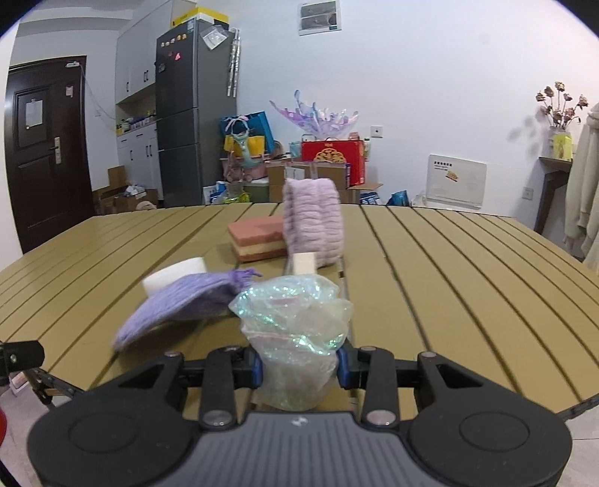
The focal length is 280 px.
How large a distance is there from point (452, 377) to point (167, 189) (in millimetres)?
2588

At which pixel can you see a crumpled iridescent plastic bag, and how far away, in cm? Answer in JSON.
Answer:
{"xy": [296, 326], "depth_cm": 11.0}

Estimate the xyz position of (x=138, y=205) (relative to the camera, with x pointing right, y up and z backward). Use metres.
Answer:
(-1.492, 0.594, -2.194)

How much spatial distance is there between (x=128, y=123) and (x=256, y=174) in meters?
2.115

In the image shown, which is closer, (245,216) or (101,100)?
(245,216)

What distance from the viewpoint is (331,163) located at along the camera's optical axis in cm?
152.4

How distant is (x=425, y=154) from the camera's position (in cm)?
172.7

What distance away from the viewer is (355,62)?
5.362ft

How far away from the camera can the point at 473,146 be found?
1540 millimetres

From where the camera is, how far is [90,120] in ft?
7.353

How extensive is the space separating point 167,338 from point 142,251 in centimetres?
24.2

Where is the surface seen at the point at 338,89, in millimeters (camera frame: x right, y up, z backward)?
(286, 1376, -1785)

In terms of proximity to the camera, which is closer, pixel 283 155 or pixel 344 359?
pixel 344 359

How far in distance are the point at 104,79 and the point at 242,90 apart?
80.75 inches

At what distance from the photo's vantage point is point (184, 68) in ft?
5.345

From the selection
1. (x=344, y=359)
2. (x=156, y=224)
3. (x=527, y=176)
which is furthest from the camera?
(x=527, y=176)

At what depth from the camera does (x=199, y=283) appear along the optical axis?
0.171 m

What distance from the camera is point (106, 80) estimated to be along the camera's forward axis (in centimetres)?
219.3
